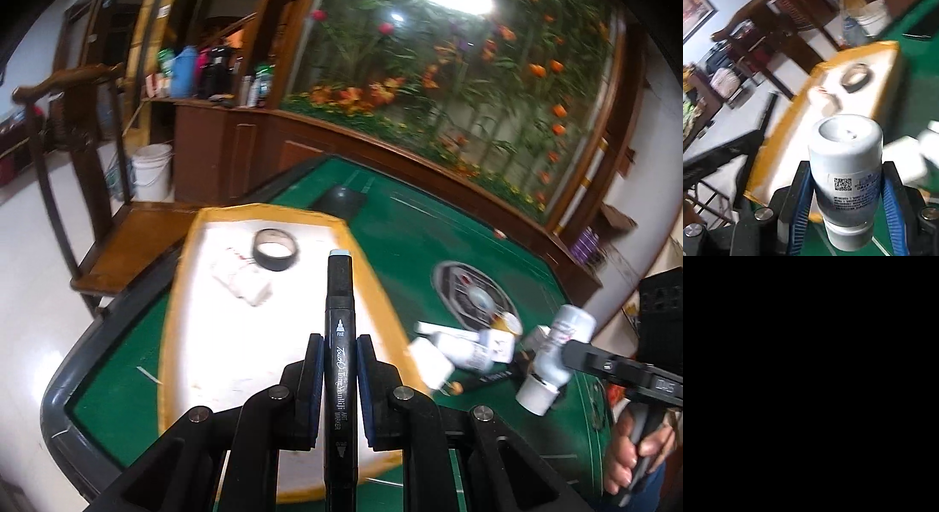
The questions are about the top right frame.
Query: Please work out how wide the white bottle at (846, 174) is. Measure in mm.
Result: I'd put it at 31 mm.
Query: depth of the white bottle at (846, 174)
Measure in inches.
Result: Estimated at 3.9 in.
